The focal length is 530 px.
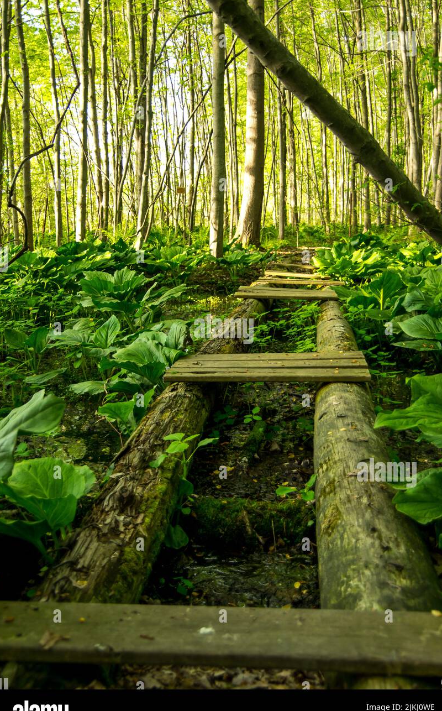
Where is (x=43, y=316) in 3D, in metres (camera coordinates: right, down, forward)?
(-1.82, -0.40, 5.41)

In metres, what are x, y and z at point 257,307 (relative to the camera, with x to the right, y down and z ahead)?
(0.37, -0.49, 5.27)

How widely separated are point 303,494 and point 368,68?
1484 cm

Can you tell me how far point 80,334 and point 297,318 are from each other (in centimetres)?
241

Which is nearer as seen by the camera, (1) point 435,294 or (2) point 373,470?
(2) point 373,470

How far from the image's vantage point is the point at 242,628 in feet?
3.97

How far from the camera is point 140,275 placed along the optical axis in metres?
4.93

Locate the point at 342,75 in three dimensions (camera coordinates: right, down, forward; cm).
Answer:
(277, -639, 1197)

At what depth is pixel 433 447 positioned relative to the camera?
266 cm

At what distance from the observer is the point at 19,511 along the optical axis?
188 cm

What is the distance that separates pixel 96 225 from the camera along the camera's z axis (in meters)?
20.6

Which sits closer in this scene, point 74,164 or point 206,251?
point 206,251

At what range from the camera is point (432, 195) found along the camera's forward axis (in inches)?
349

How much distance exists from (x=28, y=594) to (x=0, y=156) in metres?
5.90

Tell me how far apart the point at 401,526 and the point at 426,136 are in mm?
18674

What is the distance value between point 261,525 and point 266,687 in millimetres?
840

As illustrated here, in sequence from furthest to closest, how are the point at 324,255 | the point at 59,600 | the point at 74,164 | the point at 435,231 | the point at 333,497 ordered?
the point at 74,164
the point at 324,255
the point at 435,231
the point at 333,497
the point at 59,600

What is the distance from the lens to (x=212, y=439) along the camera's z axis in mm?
2141

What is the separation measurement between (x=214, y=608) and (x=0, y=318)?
13.9ft

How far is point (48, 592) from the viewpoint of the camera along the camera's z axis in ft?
4.62

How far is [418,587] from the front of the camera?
1342 millimetres

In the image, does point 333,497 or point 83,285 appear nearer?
point 333,497

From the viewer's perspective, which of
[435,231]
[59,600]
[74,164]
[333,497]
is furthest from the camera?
[74,164]
